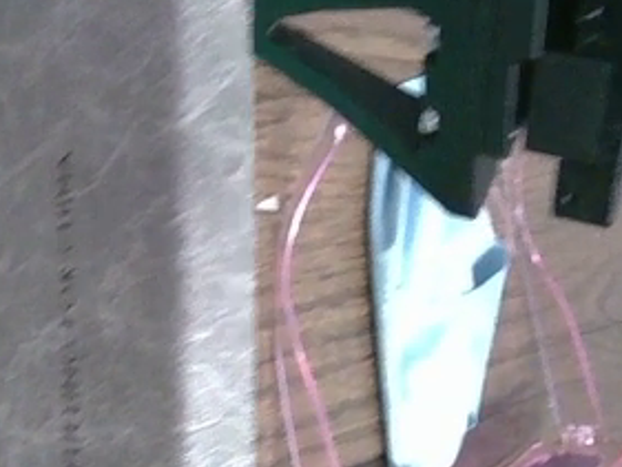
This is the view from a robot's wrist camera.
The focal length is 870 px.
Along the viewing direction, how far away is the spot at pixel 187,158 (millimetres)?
about 144 mm

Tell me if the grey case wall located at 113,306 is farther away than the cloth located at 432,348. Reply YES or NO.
NO

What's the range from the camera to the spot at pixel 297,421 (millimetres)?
about 279 mm

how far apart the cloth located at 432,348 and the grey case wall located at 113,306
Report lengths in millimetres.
about 187 mm

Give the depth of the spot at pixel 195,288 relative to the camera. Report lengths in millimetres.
about 144 mm

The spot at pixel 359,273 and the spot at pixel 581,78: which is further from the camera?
the spot at pixel 359,273

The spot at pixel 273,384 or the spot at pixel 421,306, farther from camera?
the spot at pixel 421,306

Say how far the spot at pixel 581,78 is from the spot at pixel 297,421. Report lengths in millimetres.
about 151 mm

